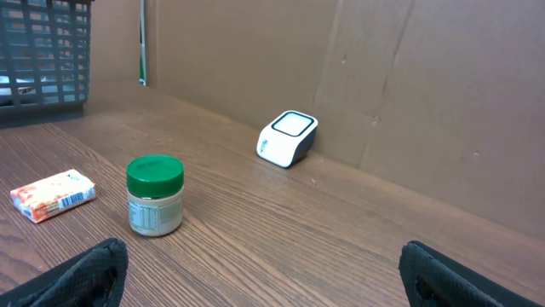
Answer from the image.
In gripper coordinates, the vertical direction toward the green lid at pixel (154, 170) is down.
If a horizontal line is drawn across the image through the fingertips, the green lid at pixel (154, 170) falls above it.
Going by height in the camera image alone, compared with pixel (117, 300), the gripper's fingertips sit higher.
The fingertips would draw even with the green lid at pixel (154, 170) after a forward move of 8.6 inches.
